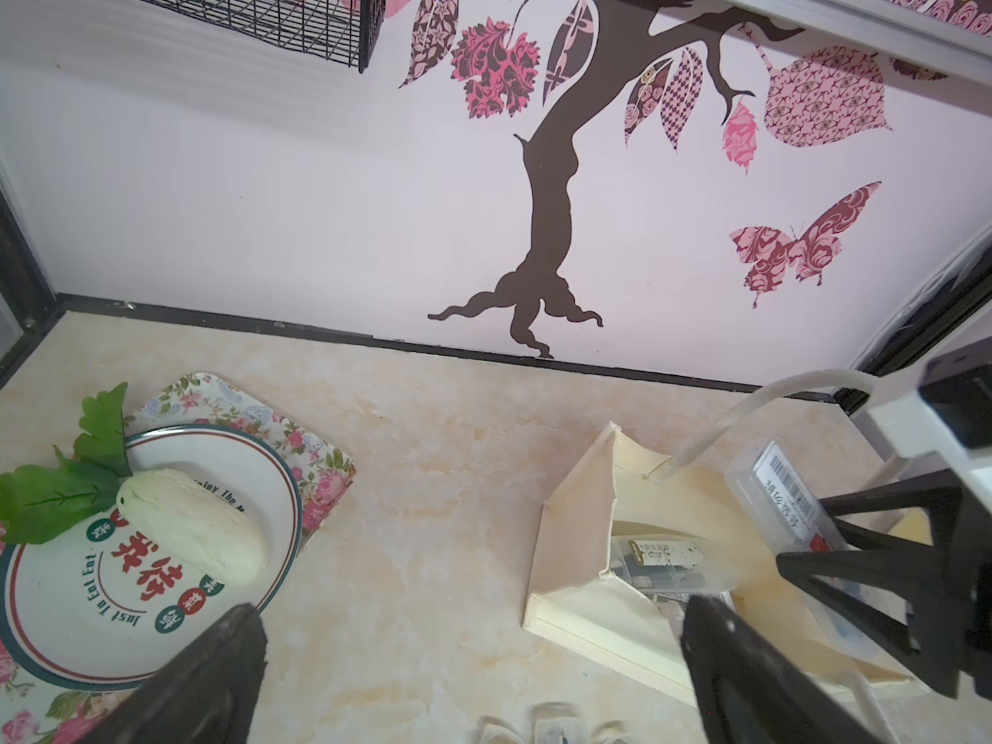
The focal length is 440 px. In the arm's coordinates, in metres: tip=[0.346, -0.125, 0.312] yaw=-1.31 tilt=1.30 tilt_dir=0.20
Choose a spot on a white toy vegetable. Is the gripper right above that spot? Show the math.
White toy vegetable: at (166, 502)
Where the gripper would land: below the picture
Error right in the picture: about -0.179 m
Error up in the picture: about 0.149 m
Picture right, in the arm's axes = (cos(yaw), sin(yaw)) = (cos(-1.31), sin(-1.31)) = (0.258, -0.966)
Picture up, in the arm's axes = (-sin(yaw), cos(yaw)) = (0.966, 0.258)
Move = error right * picture right + error up * picture up = -0.179 * (0.258, -0.966) + 0.149 * (0.966, 0.258) = (0.098, 0.211) m
Target = tip + move = (0.346, -0.125) + (0.098, 0.211) = (0.444, 0.086) m
Length of the move = sqrt(0.098^2 + 0.211^2) = 0.233 m
Lined up (within 0.02 m)? 0.233 >= 0.02, so no
